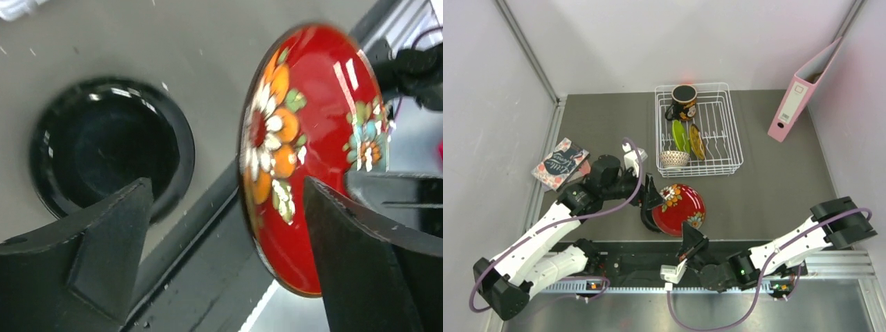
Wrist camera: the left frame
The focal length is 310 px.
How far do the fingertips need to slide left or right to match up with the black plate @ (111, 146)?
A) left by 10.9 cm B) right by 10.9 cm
A) left by 10.9 cm
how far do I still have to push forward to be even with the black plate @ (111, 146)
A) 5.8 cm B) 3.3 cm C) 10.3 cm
C) 10.3 cm
